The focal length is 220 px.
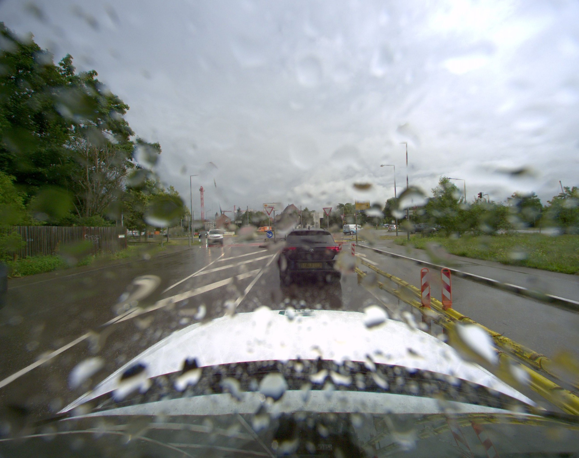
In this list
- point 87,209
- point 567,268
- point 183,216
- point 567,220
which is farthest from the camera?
point 183,216

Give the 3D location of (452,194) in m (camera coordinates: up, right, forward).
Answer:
(3.13, 15.25, 20.80)

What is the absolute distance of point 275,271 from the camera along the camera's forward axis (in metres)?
5.73

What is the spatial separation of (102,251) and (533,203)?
101078 millimetres

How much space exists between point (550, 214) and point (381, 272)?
24948 millimetres

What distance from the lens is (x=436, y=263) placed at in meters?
8.32

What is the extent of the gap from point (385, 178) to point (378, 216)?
12.3 ft

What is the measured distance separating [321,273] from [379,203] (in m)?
18.3

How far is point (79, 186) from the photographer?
16.3 m

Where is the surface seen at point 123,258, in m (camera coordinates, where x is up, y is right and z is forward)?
(-1.96, -11.02, 14.03)

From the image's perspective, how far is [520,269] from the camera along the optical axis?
654 centimetres

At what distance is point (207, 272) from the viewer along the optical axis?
8111mm

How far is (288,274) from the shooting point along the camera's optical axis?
5749 millimetres

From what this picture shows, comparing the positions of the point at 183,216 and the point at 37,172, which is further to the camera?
the point at 183,216

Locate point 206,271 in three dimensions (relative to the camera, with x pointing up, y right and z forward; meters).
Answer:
(-1.67, -3.37, 8.37)

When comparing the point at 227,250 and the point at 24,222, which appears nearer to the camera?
the point at 24,222

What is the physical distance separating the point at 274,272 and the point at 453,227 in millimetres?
20873

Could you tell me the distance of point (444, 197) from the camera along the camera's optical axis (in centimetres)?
2049

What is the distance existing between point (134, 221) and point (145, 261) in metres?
28.4

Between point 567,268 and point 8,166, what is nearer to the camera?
point 567,268

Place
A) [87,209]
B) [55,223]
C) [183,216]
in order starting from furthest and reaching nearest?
[183,216], [87,209], [55,223]

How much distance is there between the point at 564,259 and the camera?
22.2 ft

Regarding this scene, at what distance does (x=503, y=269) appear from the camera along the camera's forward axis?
686 cm
